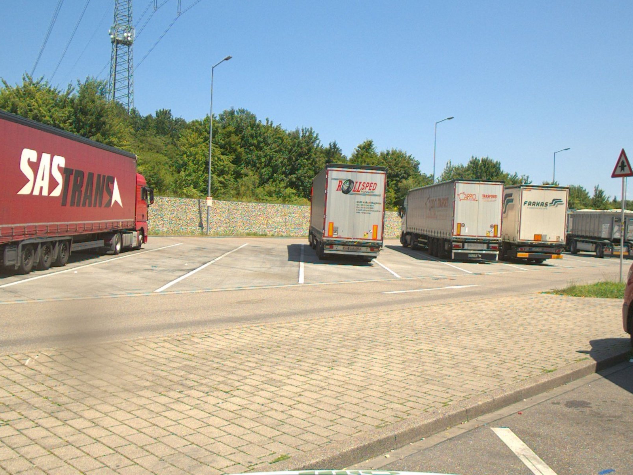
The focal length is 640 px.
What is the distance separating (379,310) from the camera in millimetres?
11065

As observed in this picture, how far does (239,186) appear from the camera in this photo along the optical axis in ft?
177

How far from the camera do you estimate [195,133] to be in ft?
182

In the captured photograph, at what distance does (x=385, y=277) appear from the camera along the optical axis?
2204 cm

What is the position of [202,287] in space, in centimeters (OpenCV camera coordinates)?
(-301, 125, 1680)

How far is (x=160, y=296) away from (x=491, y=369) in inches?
364

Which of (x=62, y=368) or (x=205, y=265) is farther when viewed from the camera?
(x=205, y=265)

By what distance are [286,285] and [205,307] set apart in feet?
19.6

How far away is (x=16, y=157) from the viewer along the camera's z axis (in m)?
16.4

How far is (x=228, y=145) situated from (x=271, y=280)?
37783mm

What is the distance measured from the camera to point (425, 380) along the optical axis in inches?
250

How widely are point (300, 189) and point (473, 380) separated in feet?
174

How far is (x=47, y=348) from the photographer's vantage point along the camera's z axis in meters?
7.81

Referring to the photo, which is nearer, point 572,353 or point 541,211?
point 572,353

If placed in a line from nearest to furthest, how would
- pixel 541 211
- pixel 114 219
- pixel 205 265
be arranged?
1. pixel 205 265
2. pixel 114 219
3. pixel 541 211

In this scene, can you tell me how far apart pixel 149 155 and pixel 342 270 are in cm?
2976

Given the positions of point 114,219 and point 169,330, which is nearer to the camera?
point 169,330

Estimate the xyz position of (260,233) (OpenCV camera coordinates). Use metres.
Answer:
(-4.47, -0.29, 51.38)

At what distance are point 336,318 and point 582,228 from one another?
44.9 meters

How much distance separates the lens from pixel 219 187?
171ft

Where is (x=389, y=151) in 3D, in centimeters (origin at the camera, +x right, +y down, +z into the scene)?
(836, -944, 7362)

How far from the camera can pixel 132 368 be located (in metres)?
6.37

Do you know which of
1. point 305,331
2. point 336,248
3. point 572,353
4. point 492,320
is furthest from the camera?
point 336,248
